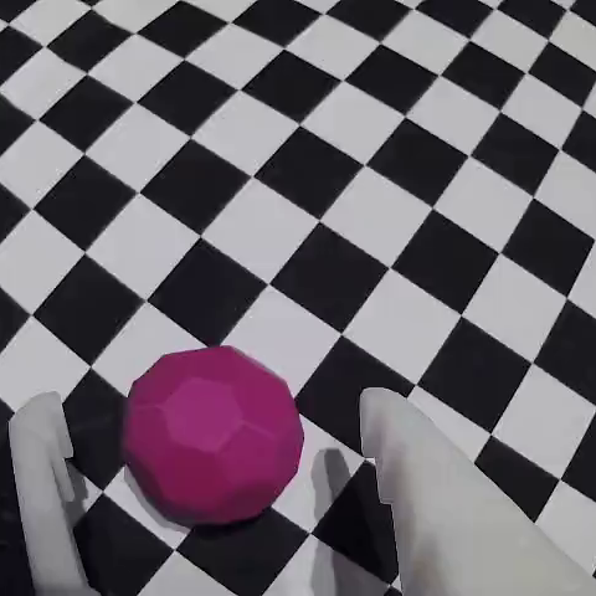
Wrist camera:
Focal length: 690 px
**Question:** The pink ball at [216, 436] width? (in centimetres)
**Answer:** Roughly 3.2 cm

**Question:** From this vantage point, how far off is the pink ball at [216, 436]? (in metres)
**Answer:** Roughly 0.109 m

